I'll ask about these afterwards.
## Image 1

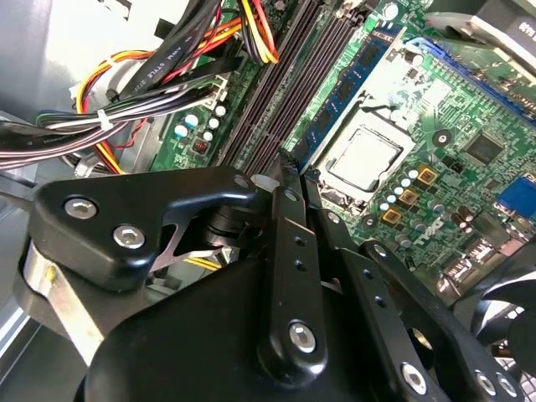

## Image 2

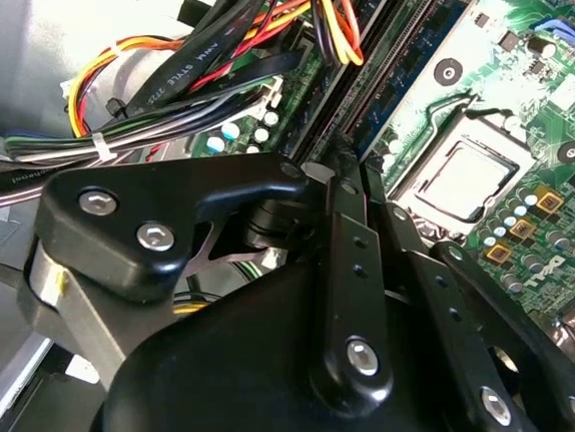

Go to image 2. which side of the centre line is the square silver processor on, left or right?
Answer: right
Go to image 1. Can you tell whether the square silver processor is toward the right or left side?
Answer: right
